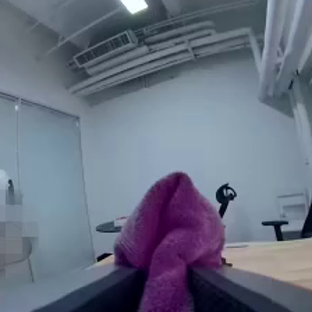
I'd like the distance from the camera to the spot at (x=179, y=107).
(a) 7.36 m
(b) 11.80 m
(c) 4.59 m
(d) 2.86 m
d
Where along the depth axis is the spot at (x=211, y=127), counting from the camera?
(a) 1.24 m
(b) 5.68 m
(c) 2.65 m
c
How far back is the spot at (x=120, y=117) relative to the spot at (x=252, y=163), as seen by the camera?
(a) 0.79 m
(b) 1.65 m
(c) 0.38 m
(d) 0.18 m
a
Compare the spot at (x=74, y=132) with the spot at (x=265, y=132): which one is closer to the camera?
(a) the spot at (x=74, y=132)
(b) the spot at (x=265, y=132)
b
Let me know the depth of the spot at (x=169, y=120).
(a) 1.60 m
(b) 2.89 m
(c) 0.49 m
(d) 0.89 m
b
Not the pixel distance, the real one: how far is the spot at (x=252, y=163) from the spot at (x=211, y=127)?
(a) 1.81 m
(b) 1.13 m
(c) 0.44 m
(d) 0.70 m
d
